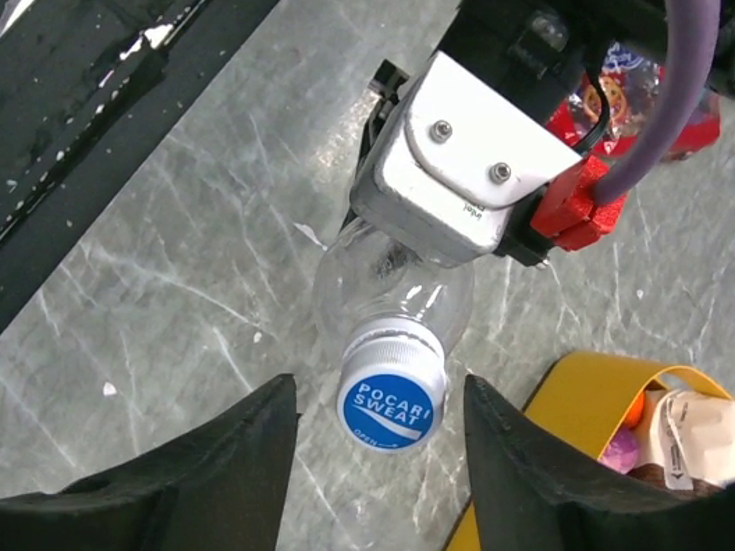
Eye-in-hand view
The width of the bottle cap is 2.8 centimeters.
